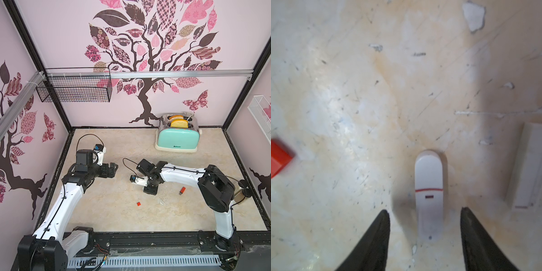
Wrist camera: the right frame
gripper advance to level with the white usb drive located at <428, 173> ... 11 mm
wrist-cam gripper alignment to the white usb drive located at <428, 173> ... Right by 2 mm and up by 24 mm
